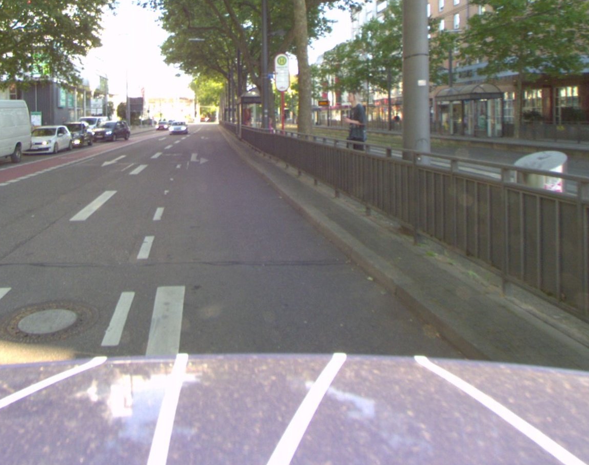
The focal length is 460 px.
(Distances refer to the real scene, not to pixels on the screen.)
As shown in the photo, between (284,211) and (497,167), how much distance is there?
11.0 meters

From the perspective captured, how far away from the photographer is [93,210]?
8.19m

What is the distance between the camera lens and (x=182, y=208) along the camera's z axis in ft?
28.2

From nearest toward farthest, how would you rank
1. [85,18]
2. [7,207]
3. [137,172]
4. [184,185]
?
[7,207]
[184,185]
[137,172]
[85,18]

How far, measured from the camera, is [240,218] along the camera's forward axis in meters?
7.78

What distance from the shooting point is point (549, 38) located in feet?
88.2

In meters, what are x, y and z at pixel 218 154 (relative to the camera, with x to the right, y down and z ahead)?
(-3.47, -3.35, 20.38)

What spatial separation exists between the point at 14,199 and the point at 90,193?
1.65 metres

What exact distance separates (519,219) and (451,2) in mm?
60650

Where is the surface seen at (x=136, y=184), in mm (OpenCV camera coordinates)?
(-4063, -1104, 11364)

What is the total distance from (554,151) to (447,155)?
3.59 metres

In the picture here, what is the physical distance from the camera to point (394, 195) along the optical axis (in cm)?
573

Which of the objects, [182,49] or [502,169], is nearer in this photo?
[502,169]

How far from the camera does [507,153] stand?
22640mm

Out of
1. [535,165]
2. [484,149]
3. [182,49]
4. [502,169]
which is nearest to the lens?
[502,169]

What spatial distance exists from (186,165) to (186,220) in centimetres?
878

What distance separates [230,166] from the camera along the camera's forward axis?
51.6 ft

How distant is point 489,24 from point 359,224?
2255cm

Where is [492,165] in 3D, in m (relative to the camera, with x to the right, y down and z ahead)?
(6.33, -2.38, 17.53)

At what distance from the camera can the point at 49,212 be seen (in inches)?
312

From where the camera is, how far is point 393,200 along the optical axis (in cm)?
582

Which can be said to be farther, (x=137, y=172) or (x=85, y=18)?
(x=85, y=18)
